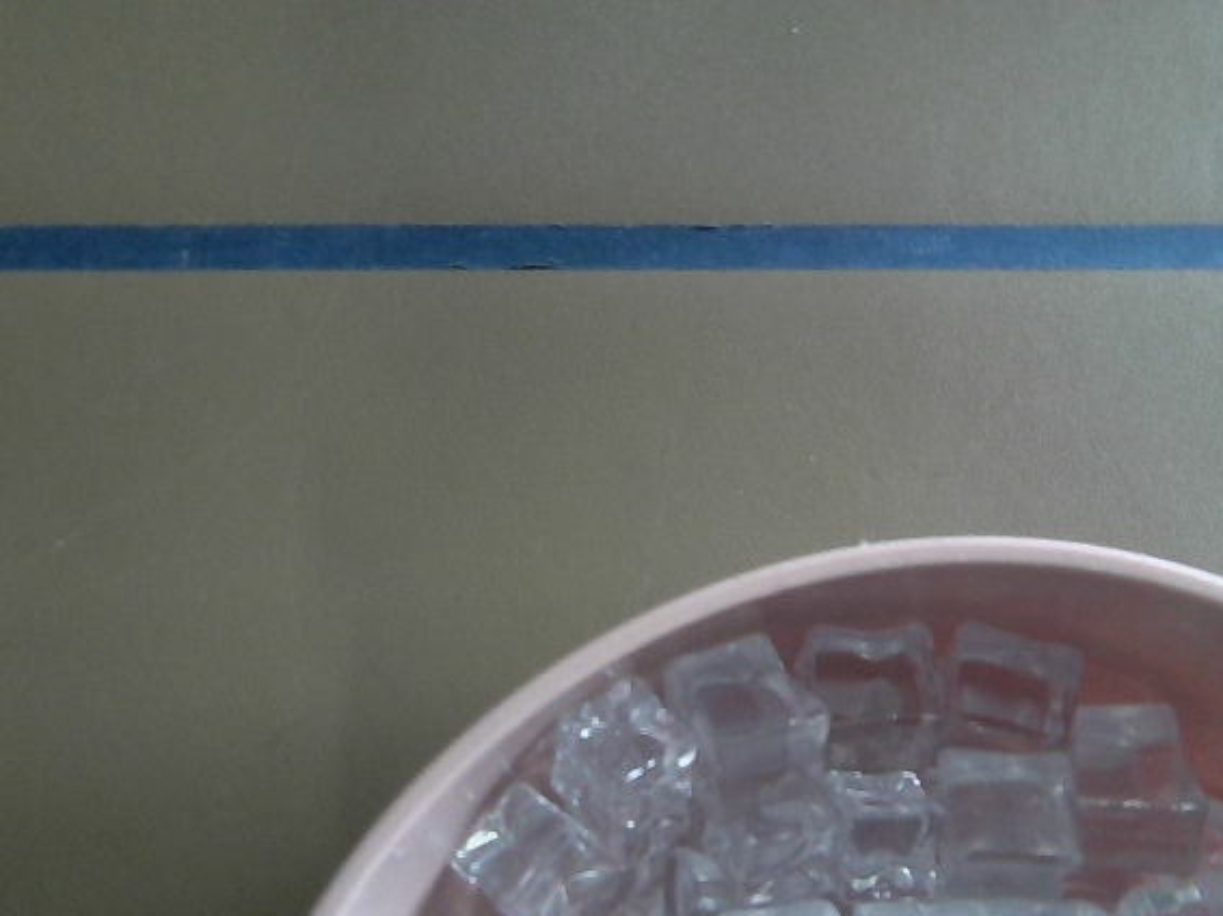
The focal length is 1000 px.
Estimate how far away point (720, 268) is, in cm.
22.8
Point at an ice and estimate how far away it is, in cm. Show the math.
Pixel: (1010, 685)
Opposite edges: (944, 679), (1073, 707)
Span in the image = √((1073 − 944)² + (707 − 679)²) = 132 px
Real span ≈ 2.3 cm
Distance from the camera = focal length × real span ÷ span in the image = 1000 × 2.3 ÷ 132 = 17.4 cm
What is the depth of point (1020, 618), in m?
0.171
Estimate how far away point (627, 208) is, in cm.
22.7
